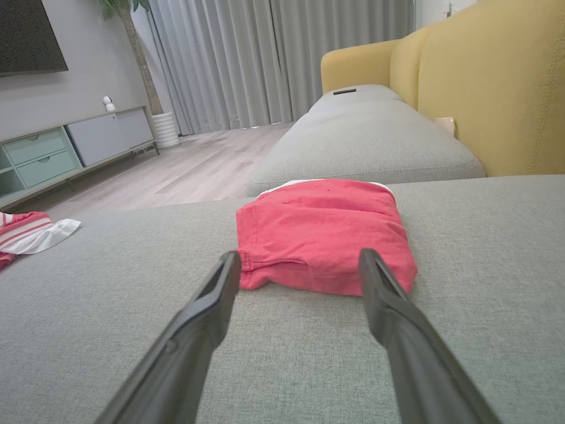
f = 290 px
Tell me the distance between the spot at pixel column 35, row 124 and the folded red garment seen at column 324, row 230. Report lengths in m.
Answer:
3.024m
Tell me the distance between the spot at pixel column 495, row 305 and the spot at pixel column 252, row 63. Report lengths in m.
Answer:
4.060m
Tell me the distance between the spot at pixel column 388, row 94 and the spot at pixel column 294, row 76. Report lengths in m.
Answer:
2.208m
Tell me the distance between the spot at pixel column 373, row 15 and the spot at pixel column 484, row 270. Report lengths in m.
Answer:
3.860m
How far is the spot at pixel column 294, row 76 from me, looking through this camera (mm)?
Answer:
3729mm
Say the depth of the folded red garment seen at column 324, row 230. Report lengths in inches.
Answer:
9.7in
